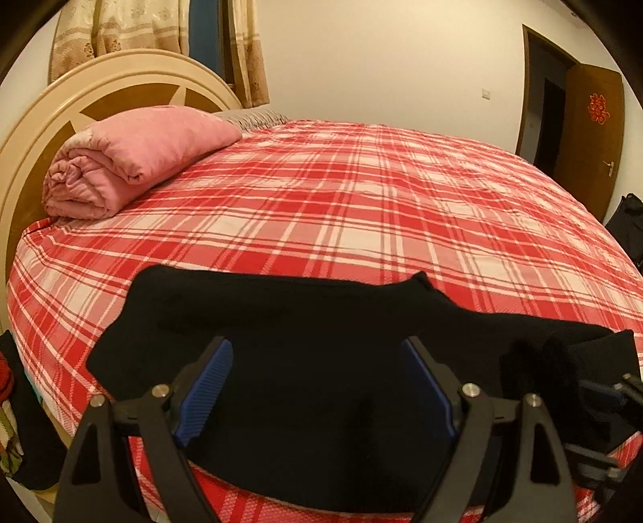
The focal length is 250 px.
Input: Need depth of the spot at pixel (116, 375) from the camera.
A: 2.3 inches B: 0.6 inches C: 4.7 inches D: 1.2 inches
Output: C
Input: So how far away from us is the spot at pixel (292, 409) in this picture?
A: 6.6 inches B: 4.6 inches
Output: B
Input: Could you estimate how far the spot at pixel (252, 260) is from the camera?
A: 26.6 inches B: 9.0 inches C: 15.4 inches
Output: B
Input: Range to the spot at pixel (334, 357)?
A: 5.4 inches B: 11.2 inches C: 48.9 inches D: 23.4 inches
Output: A
